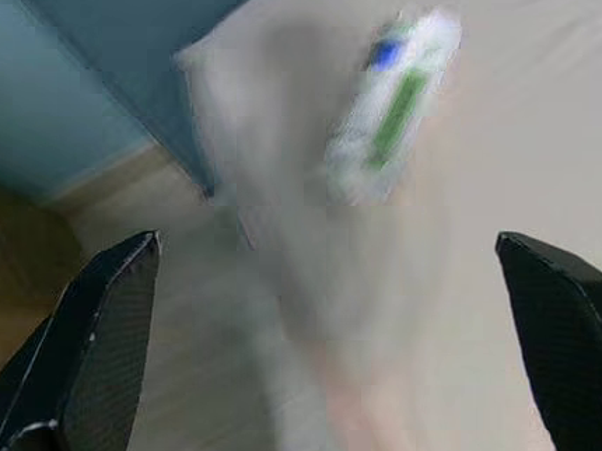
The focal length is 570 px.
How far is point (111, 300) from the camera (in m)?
0.083
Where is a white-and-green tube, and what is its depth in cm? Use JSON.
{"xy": [394, 105], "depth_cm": 36.1}
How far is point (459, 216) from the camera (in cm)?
33.0
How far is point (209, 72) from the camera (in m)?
0.412
